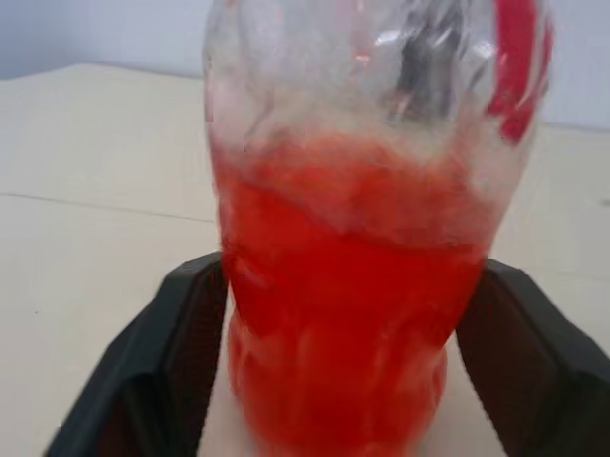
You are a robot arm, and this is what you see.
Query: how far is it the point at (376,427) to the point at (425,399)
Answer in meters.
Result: Roughly 0.013 m.
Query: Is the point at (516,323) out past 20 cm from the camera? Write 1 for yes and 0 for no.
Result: 0
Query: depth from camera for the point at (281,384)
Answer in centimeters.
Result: Maybe 7.8 cm.
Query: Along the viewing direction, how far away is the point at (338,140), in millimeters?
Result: Its depth is about 81 mm.
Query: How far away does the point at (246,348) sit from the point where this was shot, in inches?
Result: Somewhere near 3.2 in.
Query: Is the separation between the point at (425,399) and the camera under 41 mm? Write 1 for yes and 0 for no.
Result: 0
